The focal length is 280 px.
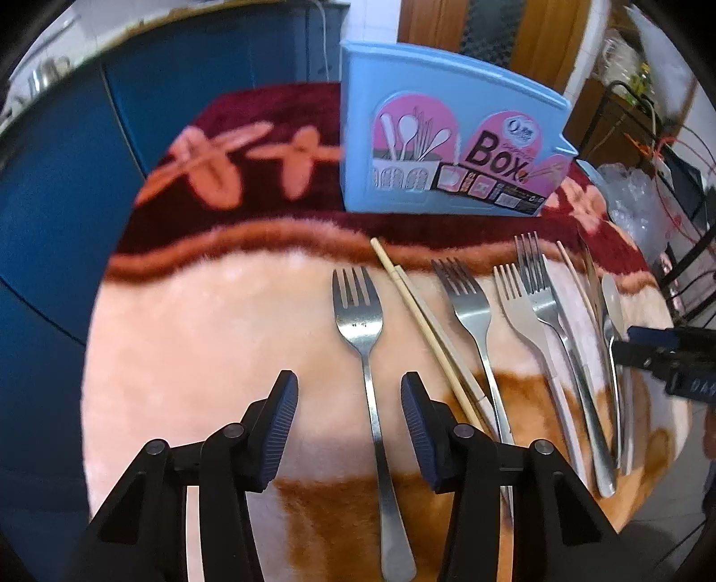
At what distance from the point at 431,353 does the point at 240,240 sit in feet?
0.45

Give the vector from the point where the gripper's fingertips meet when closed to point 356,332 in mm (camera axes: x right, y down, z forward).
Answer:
(3, -22, 5)

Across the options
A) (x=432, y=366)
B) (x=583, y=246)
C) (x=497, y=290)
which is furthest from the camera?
(x=583, y=246)

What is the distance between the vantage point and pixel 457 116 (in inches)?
4.76

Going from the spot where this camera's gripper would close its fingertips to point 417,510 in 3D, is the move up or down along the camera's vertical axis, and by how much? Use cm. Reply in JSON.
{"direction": "down", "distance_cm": 6.2}

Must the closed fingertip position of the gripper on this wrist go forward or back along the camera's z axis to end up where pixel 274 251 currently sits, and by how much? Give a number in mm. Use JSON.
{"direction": "forward", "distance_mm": 34}

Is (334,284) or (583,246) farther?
(583,246)

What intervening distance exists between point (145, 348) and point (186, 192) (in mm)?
140

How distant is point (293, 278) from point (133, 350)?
0.11m

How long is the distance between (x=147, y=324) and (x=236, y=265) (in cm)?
7.0

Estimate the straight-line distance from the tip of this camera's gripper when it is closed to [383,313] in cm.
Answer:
3.9

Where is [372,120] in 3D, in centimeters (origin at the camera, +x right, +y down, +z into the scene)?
(1.2, -10.3, 12.8)

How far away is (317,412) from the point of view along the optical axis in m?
0.12

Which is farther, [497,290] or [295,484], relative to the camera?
[497,290]

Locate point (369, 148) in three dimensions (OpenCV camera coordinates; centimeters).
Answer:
(1.1, -9.3, 14.5)

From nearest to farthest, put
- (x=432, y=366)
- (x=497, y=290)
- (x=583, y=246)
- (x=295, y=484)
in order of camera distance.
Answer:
1. (x=295, y=484)
2. (x=432, y=366)
3. (x=497, y=290)
4. (x=583, y=246)

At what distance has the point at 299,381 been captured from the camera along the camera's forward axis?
13.0 cm

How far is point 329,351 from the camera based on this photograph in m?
0.14

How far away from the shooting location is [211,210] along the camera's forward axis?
18.3cm

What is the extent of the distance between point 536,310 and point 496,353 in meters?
0.05

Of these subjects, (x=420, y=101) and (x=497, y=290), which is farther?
(x=497, y=290)

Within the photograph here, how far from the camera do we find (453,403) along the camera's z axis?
12.8 cm

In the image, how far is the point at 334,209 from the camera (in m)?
0.19

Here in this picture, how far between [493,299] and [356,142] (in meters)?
0.13

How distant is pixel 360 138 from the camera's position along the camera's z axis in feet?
0.46

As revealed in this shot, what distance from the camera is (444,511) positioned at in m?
0.10

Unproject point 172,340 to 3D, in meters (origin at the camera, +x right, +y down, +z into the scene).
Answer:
(-0.103, 0.019, 0.134)
